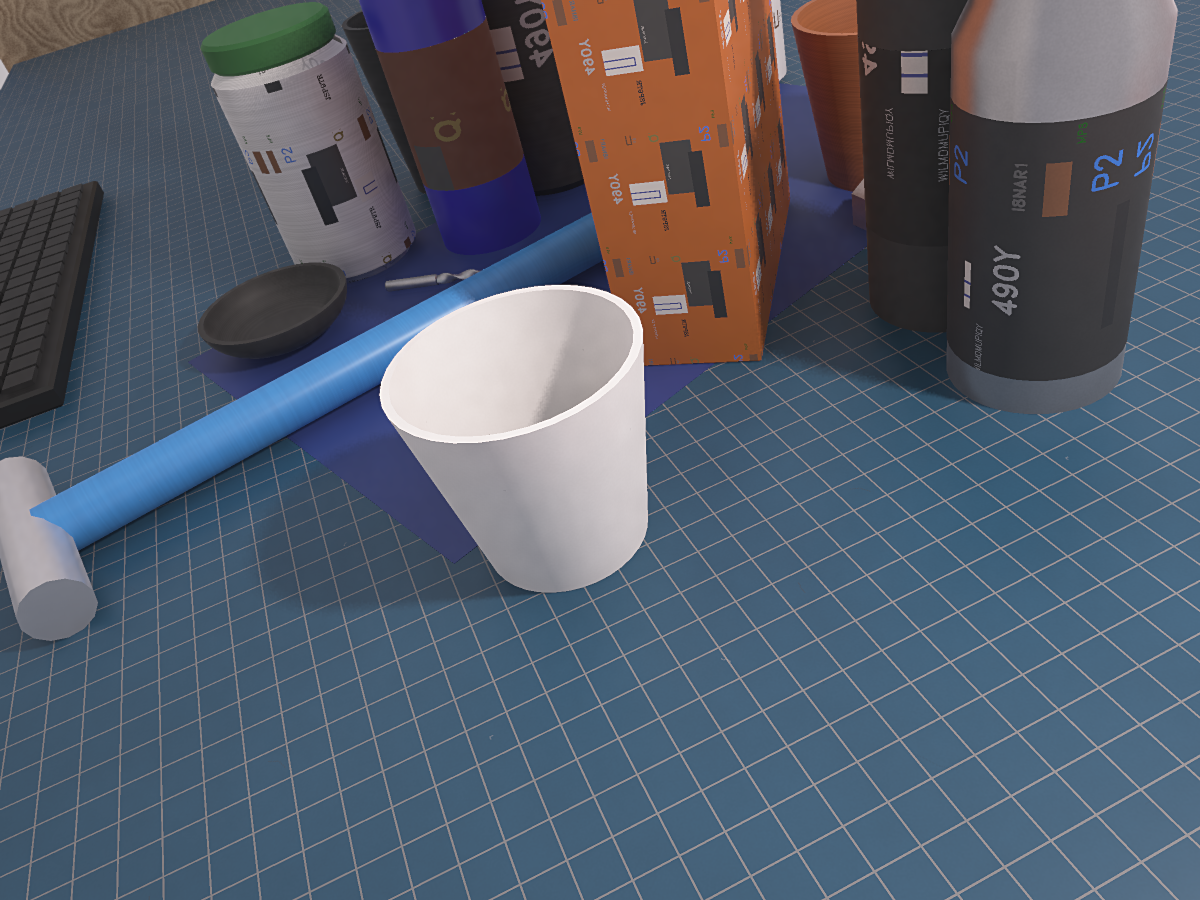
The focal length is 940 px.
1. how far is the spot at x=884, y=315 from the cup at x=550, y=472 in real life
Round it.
20 cm
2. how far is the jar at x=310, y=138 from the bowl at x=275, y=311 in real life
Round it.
10 cm
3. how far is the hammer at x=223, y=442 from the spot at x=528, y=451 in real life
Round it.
20 cm
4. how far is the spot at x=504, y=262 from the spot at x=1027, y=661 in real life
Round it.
31 cm
